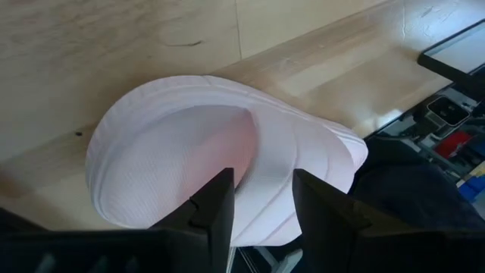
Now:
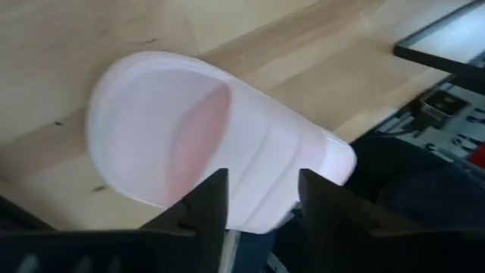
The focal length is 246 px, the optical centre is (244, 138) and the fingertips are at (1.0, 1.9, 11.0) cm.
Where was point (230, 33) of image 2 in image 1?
[278, 37]
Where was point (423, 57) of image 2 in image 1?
[439, 66]
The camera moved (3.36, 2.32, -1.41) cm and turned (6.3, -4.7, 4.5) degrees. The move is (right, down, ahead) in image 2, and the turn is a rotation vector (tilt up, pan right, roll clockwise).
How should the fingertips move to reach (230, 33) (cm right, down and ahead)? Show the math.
In image 1: (278, 37)
Lens distortion: small
Without the rotation = (278, 37) rotated by (-6.3, 4.7, -4.5) degrees = (290, 63)
Parallax in x = 290 - 230 = 60 px
Pixels from centre = 290 - 244 = 46 px
Depth = (focal length · move right - pixels from centre · move ahead) / parallax = (246 · 3.36 - 46 · (-1.41)) / 60 = (826.56 - (-64.86)) / 60 = 891.42 / 60 = 14.9 cm
Right of the camera = (x - centre x) · depth / focal length = (230 - 244) · 14.9 / 246 = -0.8 cm
Down from the camera = (y - centre y) · depth / focal length = (33 - 138) · 14.9 / 246 = -6.4 cm
Offset = (right, down, depth) - fingertips = (-0.8, -6.4, 14.9) - (1.0, 1.9, 11.0) = (-1.8, -8.3, 3.9) cm
Between the fingers? no
